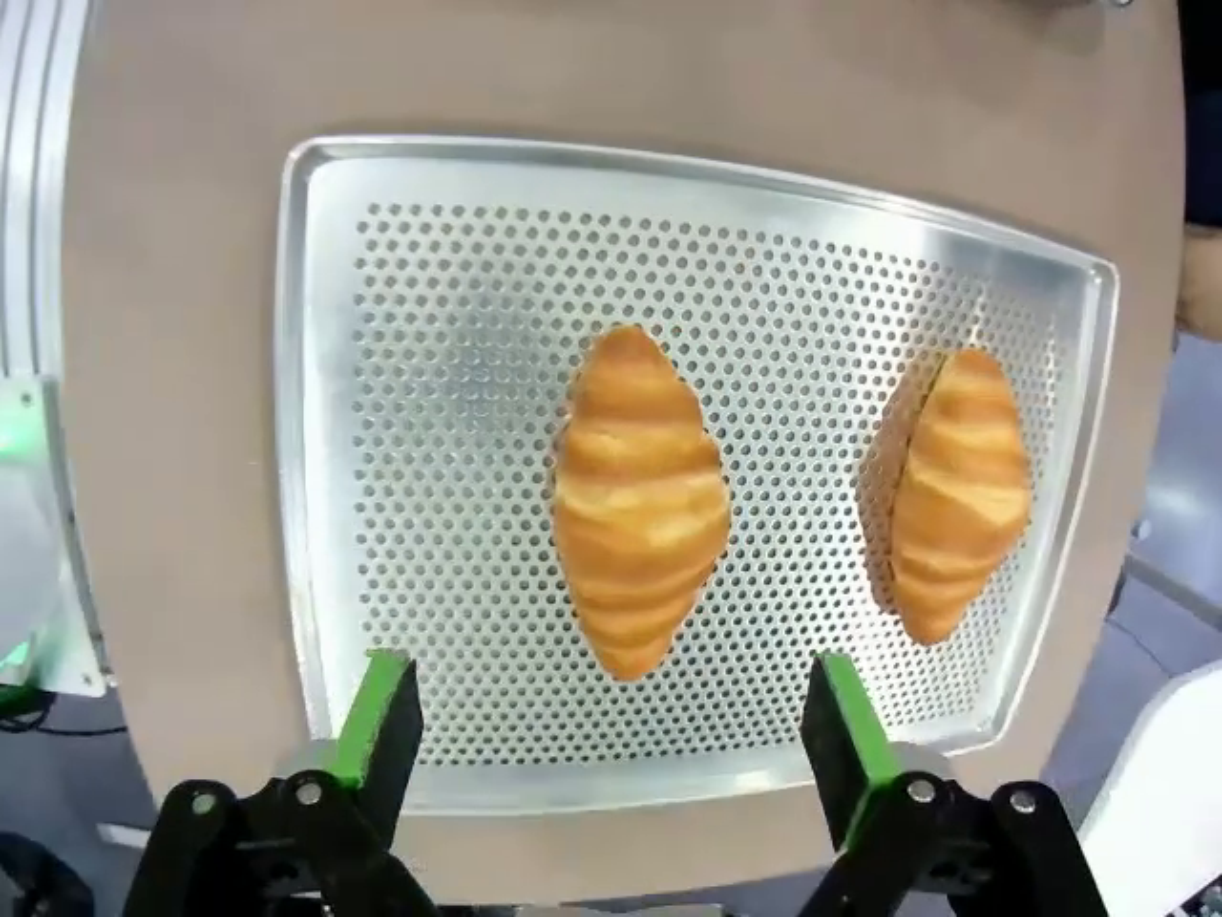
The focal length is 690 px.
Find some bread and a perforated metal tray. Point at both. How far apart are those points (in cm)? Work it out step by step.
Bread: at (642, 497), depth ≈ 24.5 cm
Perforated metal tray: at (451, 276), depth ≈ 25.3 cm
Gap in the image plane ≈ 11.1 cm
Depth gap = 25.3 - 24.5 = 0.8 cm
Total distance = √(gap in the image plane² + depth gap²) = √(11.1² + 0.8²) = 11.1 cm
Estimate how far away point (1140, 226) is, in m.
0.30
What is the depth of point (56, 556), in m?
0.37
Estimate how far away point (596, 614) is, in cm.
26.7
